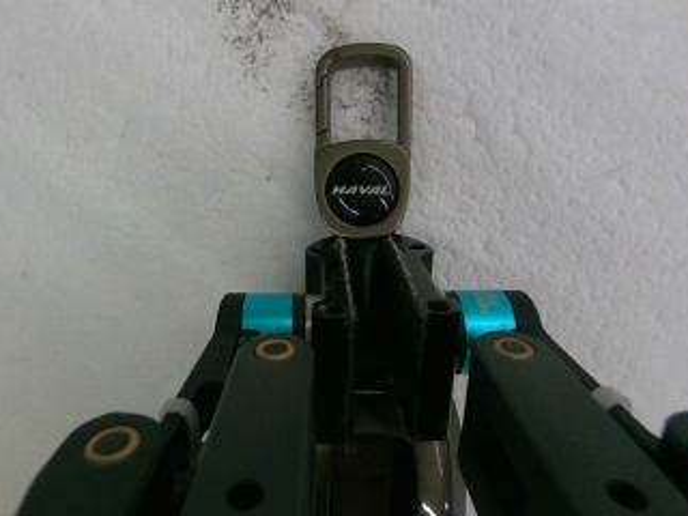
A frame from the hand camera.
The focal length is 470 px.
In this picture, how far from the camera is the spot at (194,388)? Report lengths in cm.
7.0 cm

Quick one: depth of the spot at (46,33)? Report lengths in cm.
10.8 cm

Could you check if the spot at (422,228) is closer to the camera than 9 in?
Yep

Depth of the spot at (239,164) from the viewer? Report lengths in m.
0.111 m

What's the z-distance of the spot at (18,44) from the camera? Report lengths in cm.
10.8 cm

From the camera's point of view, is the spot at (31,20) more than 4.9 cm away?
Yep

